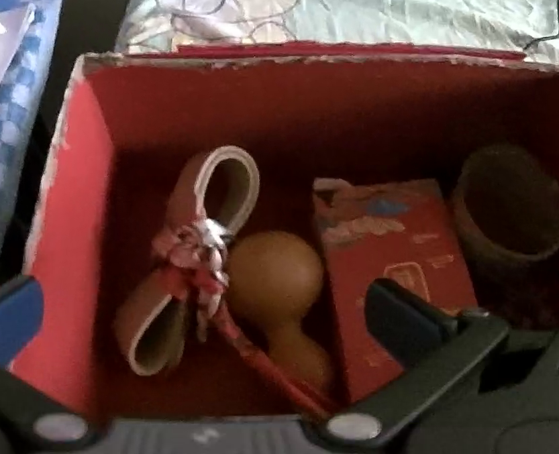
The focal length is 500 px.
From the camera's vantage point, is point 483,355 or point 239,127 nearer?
point 483,355

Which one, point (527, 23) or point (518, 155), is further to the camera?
point (527, 23)

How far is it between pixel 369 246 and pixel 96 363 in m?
0.164

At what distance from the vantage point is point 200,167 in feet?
0.888

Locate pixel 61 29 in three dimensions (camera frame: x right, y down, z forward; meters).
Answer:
(-0.335, -0.304, 0.679)

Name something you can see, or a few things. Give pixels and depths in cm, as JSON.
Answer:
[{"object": "gourd", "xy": [272, 271], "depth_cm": 26.5}, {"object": "red cardboard box", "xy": [87, 224], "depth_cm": 24.8}]

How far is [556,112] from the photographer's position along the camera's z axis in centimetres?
27.3

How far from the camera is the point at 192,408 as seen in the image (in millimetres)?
272

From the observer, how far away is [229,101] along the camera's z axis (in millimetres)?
260

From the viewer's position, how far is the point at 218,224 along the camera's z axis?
0.266 metres

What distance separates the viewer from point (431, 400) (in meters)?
0.073

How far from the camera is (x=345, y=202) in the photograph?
0.294 metres

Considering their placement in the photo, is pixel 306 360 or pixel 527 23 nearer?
pixel 306 360

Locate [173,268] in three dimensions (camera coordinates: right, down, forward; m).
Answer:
(-0.056, 0.023, 0.261)

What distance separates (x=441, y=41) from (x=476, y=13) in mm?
70

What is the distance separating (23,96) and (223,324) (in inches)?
12.35

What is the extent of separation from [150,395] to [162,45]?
0.301 meters

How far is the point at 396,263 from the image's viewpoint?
0.909ft
